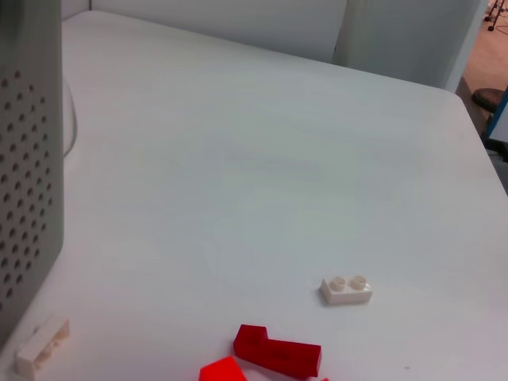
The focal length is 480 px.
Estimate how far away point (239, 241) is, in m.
0.365
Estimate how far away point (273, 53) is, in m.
0.750
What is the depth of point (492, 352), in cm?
31.7
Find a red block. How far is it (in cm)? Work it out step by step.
Position in the image: (297, 360)
Edge pixels: (236, 337), (318, 365)
Size in the image = √((318 − 236)² + (365 − 337)²) = 87 px
Actual size ≈ 4.9 cm
Depth = focal length × actual size ÷ size in the image = 480 × 4.9 ÷ 87 = 27.0 cm
